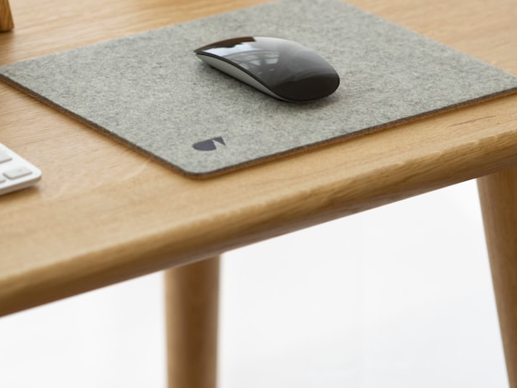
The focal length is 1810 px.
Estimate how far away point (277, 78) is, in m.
1.148
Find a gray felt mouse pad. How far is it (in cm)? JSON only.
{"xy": [242, 114], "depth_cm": 113.7}
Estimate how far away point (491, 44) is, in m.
1.256
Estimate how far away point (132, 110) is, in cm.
114.2
